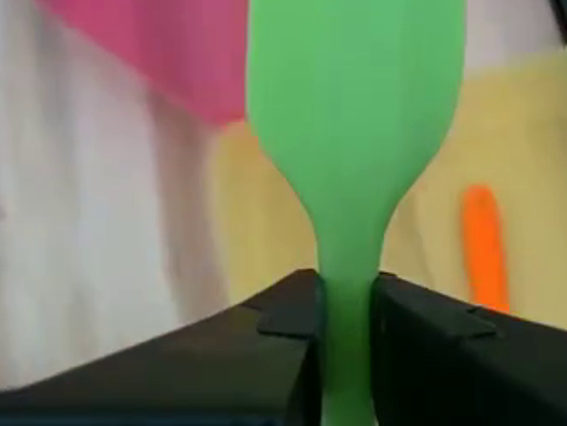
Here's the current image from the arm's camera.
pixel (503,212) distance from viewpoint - 28.3 cm
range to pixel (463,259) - 28.2 cm
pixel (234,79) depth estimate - 31.1 cm
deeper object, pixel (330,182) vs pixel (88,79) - pixel (88,79)
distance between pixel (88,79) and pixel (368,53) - 27.0 cm
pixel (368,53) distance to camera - 9.6 cm
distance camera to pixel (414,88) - 9.7 cm
